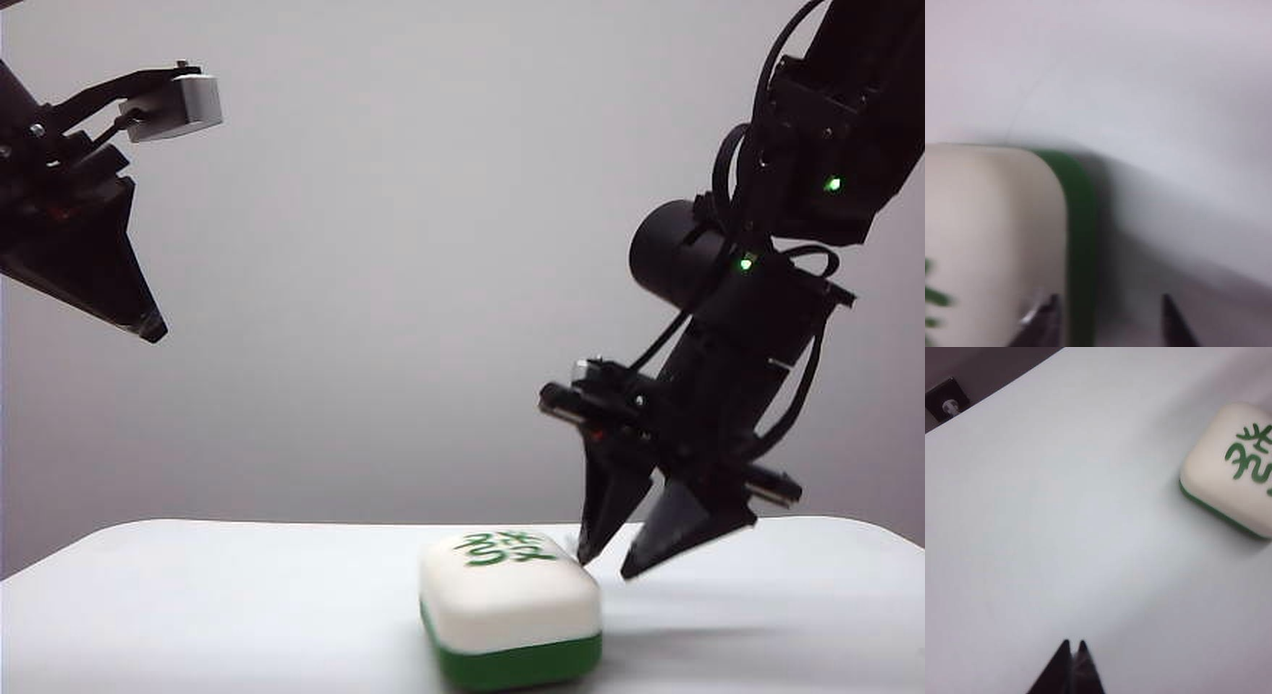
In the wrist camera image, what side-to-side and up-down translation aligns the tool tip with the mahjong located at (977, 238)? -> 4.0 centimetres to the left and 1.3 centimetres up in the tool frame.
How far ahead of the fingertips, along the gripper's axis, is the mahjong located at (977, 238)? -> Around 1.1 centimetres to go.
